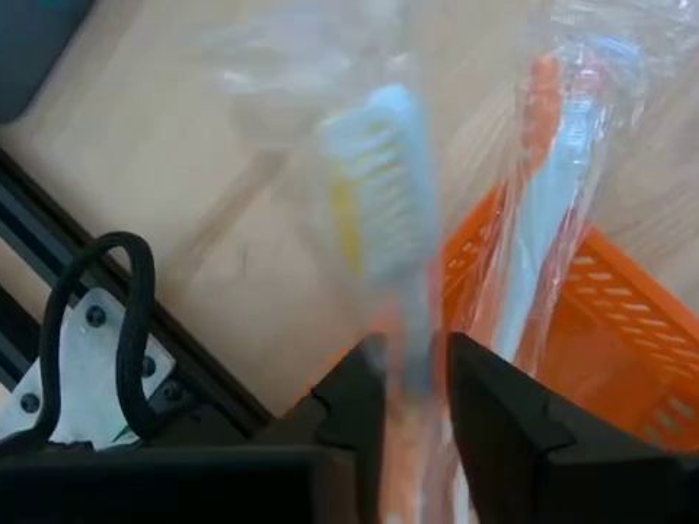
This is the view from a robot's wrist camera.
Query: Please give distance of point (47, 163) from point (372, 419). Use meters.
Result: Around 0.236 m.
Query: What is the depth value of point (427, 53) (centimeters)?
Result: It's about 18.6 cm away.
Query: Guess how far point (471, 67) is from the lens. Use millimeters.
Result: Its depth is about 182 mm.
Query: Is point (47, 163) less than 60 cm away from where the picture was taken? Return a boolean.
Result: true
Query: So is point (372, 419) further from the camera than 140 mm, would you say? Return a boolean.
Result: false
